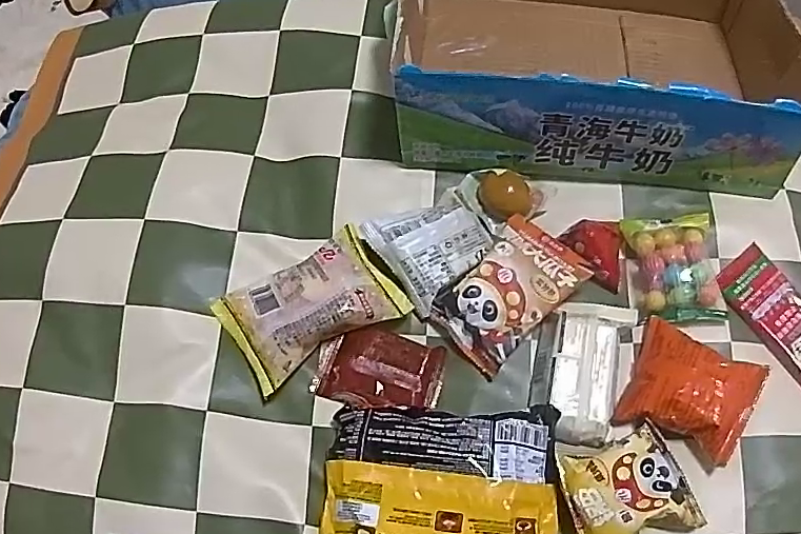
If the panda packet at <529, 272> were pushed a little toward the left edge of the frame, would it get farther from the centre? no
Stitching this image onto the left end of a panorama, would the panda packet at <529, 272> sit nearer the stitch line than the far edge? yes
